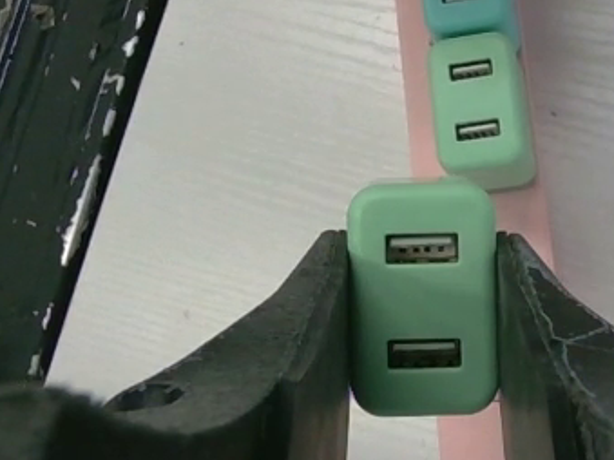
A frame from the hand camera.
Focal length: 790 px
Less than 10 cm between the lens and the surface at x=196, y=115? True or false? False
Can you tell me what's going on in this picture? A dark gripper is around a rounded green block with USB-style ports, above a pale surface. Similar blocks sit along a pink strip beyond it, and a dark, scuffed edge runs down the left side.
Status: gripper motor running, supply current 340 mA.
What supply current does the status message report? The reported supply current is 340 mA.
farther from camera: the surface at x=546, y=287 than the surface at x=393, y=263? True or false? False
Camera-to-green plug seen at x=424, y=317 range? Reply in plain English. The camera is 13.2 cm from the green plug seen at x=424, y=317.
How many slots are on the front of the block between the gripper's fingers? There are two slots on the front of that block.
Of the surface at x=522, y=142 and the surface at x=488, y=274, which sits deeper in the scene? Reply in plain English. The surface at x=522, y=142 is the farther one.
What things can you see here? Green blocks with ports, part of a teal block, a pink strip, dark gripper fingers, a pale surface and a scuffed dark edge.
